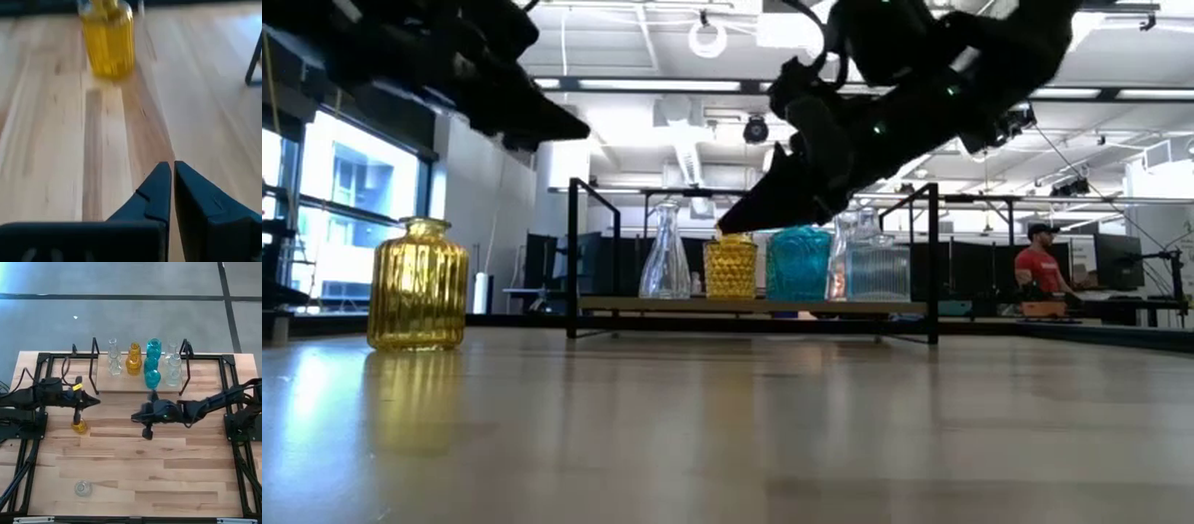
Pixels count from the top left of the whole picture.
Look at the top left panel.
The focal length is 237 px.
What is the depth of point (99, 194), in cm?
20.7
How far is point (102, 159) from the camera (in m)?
0.231
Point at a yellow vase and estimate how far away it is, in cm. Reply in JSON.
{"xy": [107, 40], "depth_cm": 27.4}
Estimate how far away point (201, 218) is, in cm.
6.3
